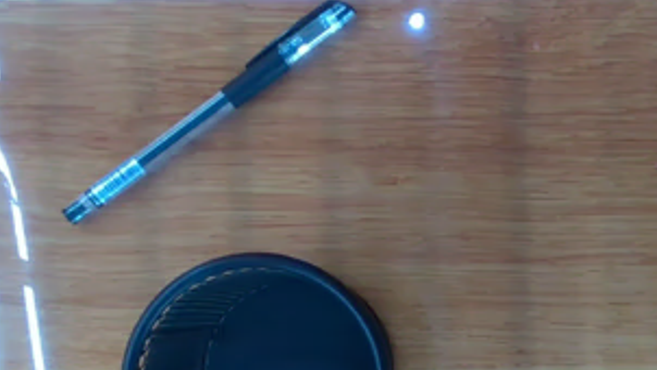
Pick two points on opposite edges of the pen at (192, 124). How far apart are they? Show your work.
True span ≈ 14.7 cm
Opposite edges: (71, 221), (346, 4)
Span in the image = sqrt((346 - 71)^2 + (221 - 4)^2) = 350 px
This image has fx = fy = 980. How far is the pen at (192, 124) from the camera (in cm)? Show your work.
Distance from the camera = focal length * true span / span in the image = 980 * 14.7 / 350 = 41.2 cm
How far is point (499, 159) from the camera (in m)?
0.42
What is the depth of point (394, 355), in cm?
42.0
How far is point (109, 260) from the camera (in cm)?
41.9
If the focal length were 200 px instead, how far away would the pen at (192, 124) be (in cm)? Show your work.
Distance from the camera = focal length * true span / span in the image = 200 * 14.7 / 350 = 8.4 cm
